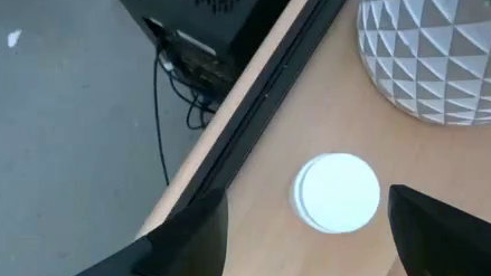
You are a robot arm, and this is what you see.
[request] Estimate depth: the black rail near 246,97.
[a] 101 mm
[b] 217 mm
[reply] b
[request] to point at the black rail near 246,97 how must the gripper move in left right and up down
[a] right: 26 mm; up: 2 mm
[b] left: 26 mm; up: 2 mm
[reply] b
